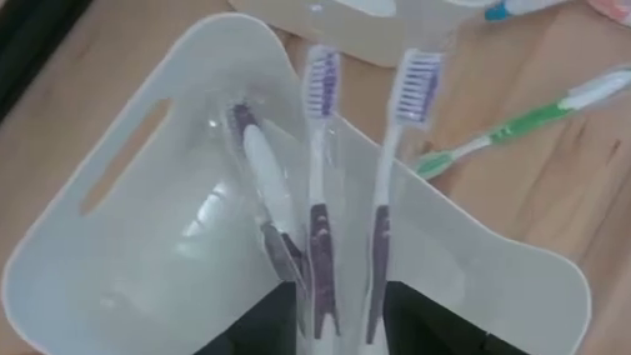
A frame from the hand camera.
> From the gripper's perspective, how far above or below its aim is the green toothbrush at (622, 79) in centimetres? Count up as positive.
5.8
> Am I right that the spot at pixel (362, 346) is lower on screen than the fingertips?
yes
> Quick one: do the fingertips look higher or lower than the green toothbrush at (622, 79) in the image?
lower
